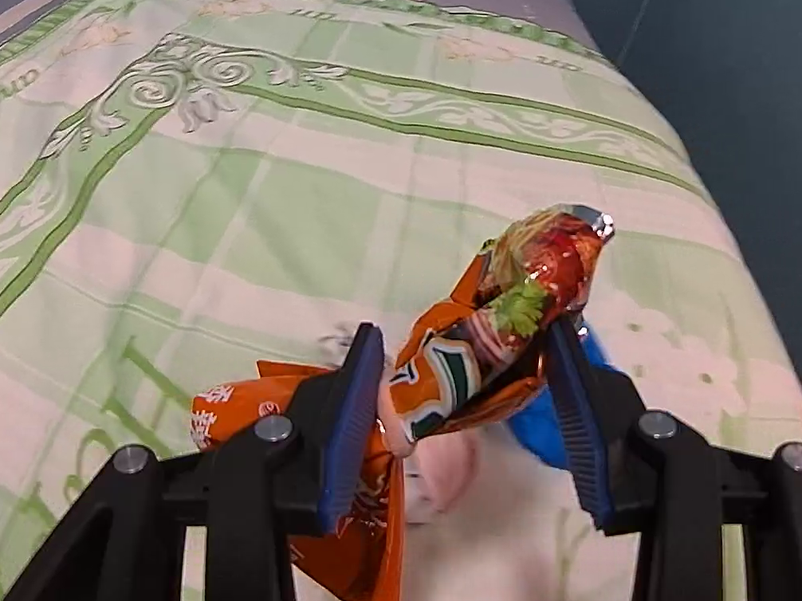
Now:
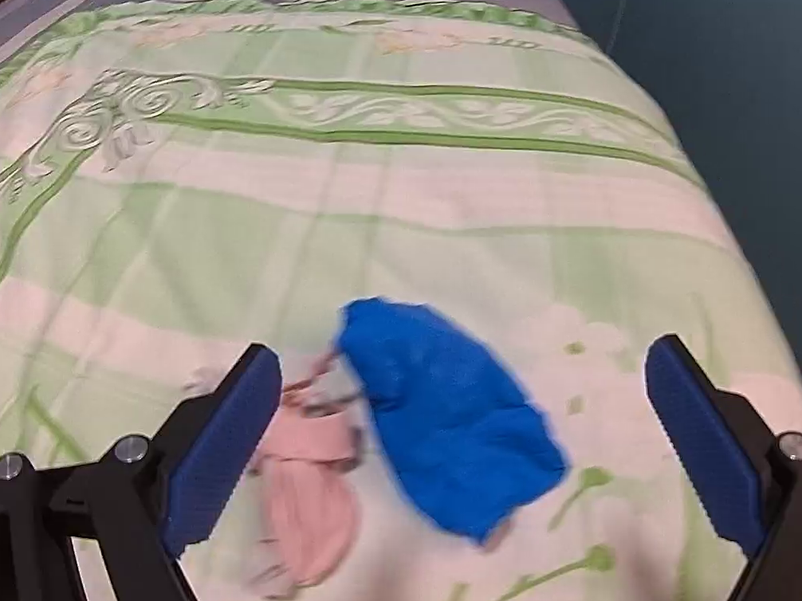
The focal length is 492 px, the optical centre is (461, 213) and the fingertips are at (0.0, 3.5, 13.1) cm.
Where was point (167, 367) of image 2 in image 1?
[286, 324]
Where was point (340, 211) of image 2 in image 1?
[430, 197]
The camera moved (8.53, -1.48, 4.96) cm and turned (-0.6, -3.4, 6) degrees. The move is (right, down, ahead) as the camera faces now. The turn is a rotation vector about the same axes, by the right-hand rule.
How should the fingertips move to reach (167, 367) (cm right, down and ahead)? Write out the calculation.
Same point in image 1: (286, 324)
Lens distortion: too large to triangulate
Estimated depth ≈ 23.4 cm
Right of the camera ≈ -16.8 cm
Down from the camera ≈ 8.8 cm
Offset = (right, down, depth) - fingertips = (-16.8, 8.8, 23.4) - (0.0, 3.5, 13.1) = (-16.8, 5.3, 10.3) cm
If I closed now, would that point be between the fingertips? no
